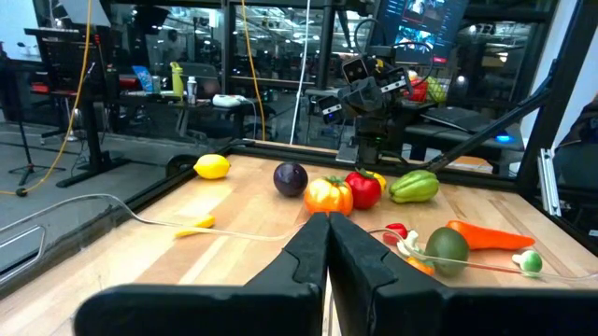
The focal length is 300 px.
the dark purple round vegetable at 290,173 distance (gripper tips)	44.2 centimeters
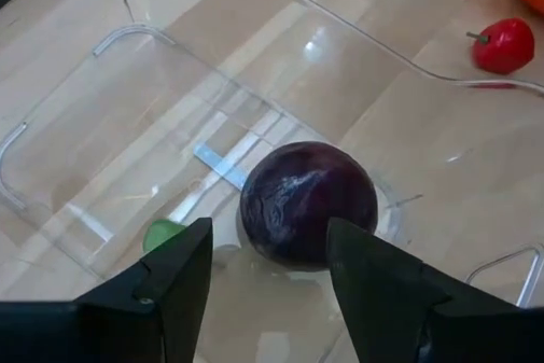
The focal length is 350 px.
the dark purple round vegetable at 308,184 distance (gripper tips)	5.8 centimeters
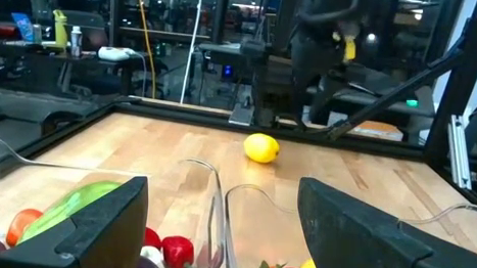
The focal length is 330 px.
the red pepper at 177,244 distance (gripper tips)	23.3 centimeters
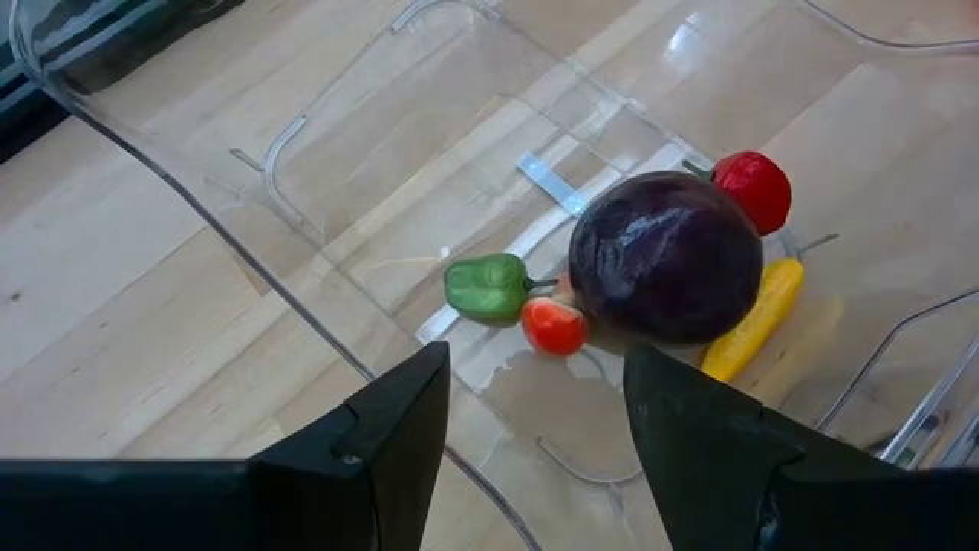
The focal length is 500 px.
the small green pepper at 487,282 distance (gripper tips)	9.3 centimeters
